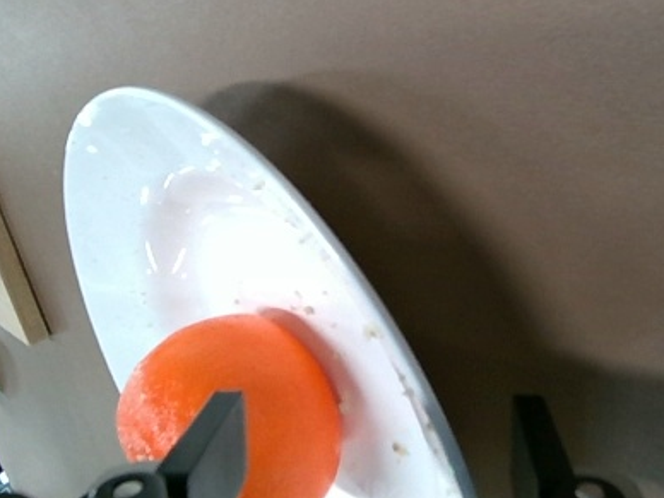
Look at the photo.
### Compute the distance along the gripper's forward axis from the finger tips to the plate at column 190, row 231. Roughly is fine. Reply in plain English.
3 inches along the approach axis.

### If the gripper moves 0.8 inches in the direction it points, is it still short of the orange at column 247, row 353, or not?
Yep

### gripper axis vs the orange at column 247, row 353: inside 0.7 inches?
Nope

